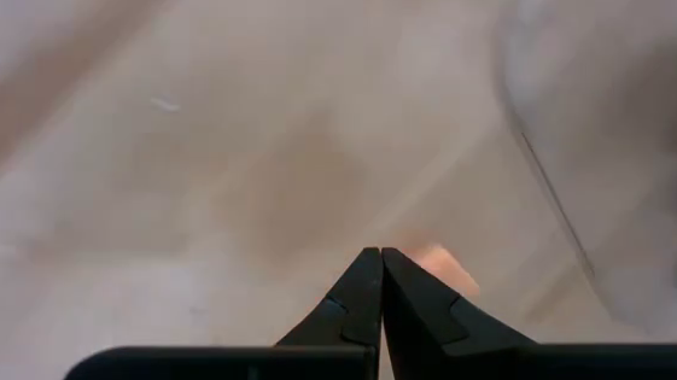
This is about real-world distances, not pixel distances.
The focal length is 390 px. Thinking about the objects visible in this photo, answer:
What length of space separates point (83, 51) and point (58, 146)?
0.024 metres

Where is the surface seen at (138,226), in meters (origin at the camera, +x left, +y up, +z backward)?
(0.054, -0.010, -0.106)

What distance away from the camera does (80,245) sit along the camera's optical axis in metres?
0.105

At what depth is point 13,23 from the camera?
0.090m

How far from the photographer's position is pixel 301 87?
104mm

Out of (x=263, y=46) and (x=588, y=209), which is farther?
(x=588, y=209)

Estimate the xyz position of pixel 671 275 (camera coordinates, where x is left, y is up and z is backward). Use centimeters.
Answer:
(-12.4, -3.2, -14.0)

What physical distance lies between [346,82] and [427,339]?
6.9cm

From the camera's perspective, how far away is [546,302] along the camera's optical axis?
0.441 ft

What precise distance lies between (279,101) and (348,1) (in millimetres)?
31

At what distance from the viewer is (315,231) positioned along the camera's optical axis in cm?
11.4

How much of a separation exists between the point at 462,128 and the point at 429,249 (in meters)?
0.038

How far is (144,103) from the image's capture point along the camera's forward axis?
0.324 feet

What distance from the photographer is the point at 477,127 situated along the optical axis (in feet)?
0.375

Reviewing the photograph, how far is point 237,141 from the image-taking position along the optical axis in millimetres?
105

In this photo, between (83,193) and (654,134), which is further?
(654,134)

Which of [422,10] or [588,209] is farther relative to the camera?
[588,209]

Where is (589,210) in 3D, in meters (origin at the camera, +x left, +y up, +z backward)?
(-0.084, -0.007, -0.128)

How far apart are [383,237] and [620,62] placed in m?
0.090

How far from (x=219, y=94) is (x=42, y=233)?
0.059 meters

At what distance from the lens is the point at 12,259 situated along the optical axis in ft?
0.338
